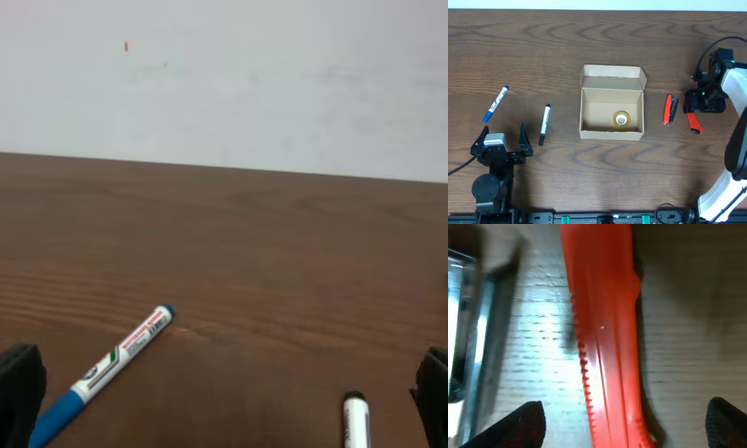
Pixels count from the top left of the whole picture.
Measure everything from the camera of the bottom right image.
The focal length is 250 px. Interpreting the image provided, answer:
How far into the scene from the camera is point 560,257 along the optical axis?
97 millimetres

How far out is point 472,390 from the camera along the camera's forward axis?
0.115m

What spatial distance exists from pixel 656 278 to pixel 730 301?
0.105 ft

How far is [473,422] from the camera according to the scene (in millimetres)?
121

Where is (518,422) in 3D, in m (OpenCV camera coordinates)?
(-0.023, 0.026, 0.077)

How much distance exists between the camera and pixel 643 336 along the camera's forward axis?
109 mm

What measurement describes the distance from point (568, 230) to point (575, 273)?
1.4 cm

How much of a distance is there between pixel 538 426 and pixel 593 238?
0.225ft

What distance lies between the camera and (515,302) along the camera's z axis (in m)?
0.109

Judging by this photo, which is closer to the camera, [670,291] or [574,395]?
[670,291]

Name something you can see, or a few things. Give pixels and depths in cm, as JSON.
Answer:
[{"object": "knife", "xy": [608, 337], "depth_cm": 9.6}]

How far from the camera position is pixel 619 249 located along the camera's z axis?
83 millimetres

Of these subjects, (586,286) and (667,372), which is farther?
(667,372)

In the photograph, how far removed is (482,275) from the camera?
0.104 m

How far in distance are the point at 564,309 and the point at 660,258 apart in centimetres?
4.5

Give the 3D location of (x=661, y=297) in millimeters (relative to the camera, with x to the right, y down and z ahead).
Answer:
(26, -16, 99)

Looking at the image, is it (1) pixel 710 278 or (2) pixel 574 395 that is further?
(2) pixel 574 395

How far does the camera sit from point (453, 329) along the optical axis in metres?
0.101
